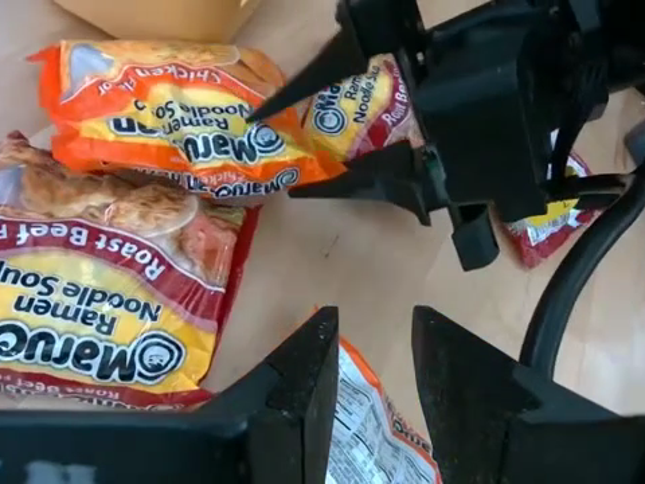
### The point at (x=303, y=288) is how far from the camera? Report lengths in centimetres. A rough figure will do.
26 cm

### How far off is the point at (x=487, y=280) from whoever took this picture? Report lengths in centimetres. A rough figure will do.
32 cm

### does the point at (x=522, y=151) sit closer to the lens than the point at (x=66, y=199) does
Yes

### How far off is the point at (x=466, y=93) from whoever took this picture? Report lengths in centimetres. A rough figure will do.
14 cm

